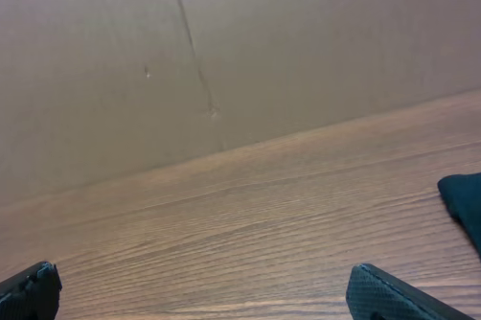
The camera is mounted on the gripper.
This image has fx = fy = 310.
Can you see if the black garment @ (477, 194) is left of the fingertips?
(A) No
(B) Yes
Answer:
(A)
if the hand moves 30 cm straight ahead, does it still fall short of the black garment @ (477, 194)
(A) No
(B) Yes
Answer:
(A)
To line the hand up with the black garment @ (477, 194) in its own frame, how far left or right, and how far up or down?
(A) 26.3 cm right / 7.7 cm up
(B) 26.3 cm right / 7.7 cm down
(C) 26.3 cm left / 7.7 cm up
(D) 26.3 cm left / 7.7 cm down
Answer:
(B)
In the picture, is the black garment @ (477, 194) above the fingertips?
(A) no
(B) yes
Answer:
(B)
